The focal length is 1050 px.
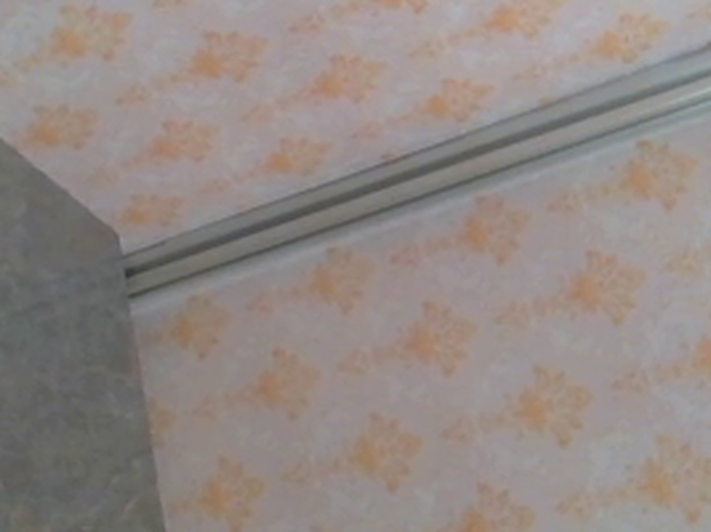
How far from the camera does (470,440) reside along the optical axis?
771 mm

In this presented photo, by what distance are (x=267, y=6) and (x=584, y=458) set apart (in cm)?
37.4

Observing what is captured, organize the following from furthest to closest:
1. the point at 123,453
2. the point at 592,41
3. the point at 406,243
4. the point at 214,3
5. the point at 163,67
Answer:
the point at 406,243
the point at 592,41
the point at 123,453
the point at 163,67
the point at 214,3

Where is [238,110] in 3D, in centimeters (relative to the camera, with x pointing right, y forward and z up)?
(-8.2, 72.8, 10.9)

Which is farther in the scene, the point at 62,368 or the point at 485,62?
the point at 485,62

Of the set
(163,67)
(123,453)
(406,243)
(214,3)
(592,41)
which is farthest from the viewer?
(406,243)

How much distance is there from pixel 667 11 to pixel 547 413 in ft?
0.945

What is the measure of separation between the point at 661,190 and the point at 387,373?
0.786 feet

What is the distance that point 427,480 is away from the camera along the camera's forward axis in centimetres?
76.8

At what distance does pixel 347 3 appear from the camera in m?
0.658

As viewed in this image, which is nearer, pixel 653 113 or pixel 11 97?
pixel 11 97

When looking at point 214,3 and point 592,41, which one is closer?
point 214,3

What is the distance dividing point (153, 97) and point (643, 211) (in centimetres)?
36.5

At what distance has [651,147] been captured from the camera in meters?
0.813

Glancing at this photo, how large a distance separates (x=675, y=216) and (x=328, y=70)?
275mm

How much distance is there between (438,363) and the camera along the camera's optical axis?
0.797 meters

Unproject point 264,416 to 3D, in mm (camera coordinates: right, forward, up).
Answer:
(-71, 817, -117)

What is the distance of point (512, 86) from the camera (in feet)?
2.573

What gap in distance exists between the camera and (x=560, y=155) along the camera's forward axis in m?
0.821

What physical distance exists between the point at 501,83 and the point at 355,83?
0.374 feet

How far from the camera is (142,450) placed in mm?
746

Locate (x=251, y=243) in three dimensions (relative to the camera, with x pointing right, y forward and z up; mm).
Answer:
(-85, 846, 18)

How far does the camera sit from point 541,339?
78.4cm
